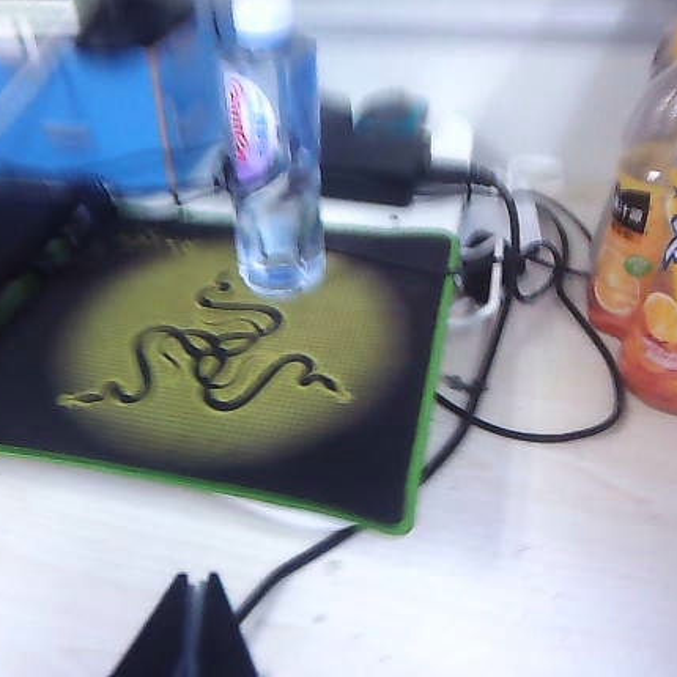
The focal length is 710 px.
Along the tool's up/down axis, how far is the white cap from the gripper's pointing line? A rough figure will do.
16 millimeters up.
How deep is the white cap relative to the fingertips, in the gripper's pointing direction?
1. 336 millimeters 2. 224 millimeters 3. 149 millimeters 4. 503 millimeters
1. 336 millimeters
